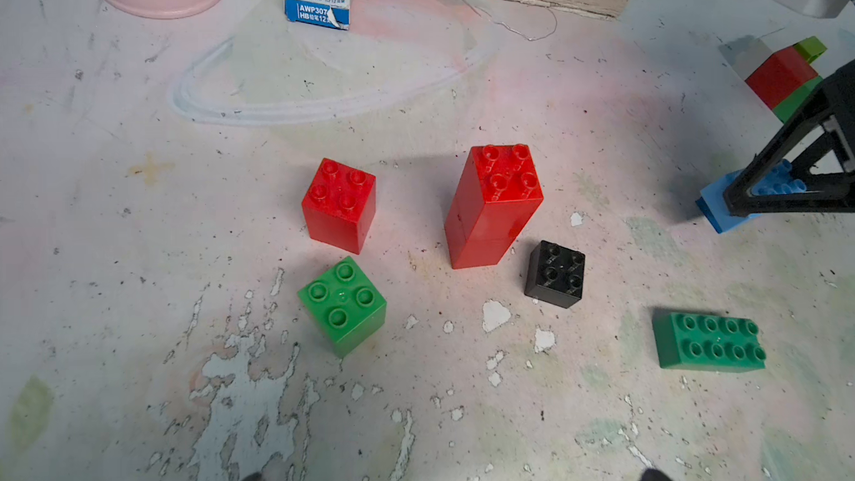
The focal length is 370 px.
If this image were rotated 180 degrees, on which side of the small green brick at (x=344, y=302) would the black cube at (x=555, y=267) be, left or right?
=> left
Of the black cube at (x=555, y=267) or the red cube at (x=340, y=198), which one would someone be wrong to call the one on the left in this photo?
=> the black cube
